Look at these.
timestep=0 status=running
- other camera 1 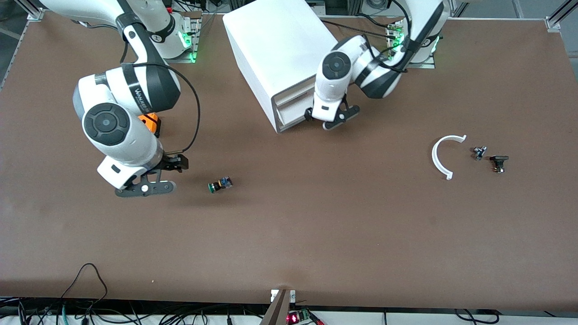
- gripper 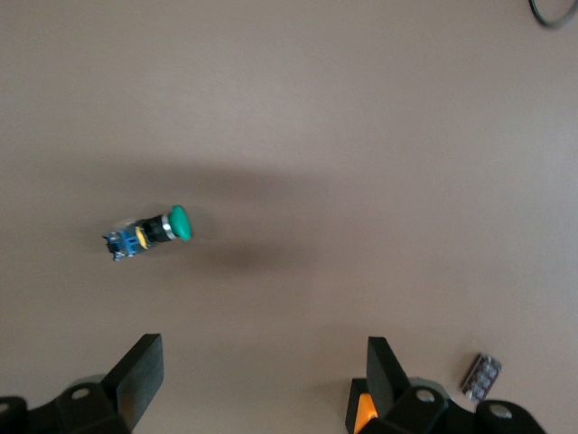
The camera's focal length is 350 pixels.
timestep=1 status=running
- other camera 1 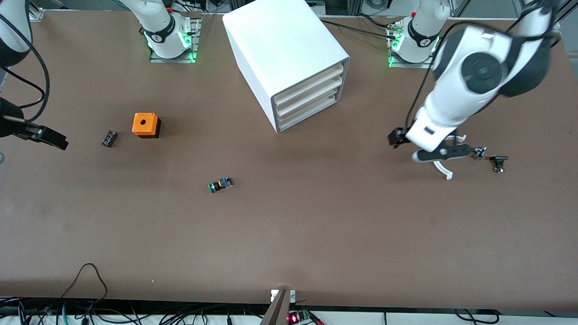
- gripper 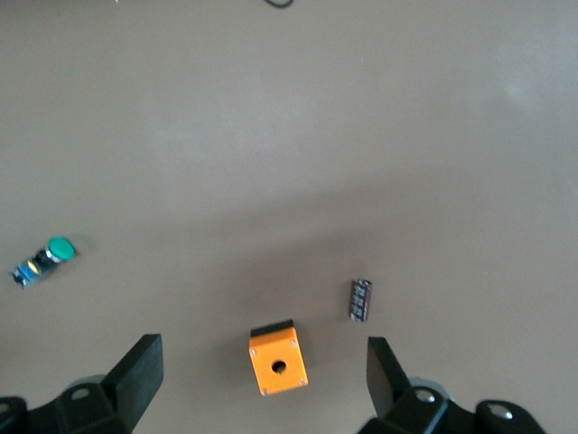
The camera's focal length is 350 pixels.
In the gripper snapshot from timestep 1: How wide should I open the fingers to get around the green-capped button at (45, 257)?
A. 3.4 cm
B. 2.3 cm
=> A. 3.4 cm
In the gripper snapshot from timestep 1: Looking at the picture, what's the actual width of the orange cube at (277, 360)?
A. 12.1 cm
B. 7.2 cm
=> B. 7.2 cm
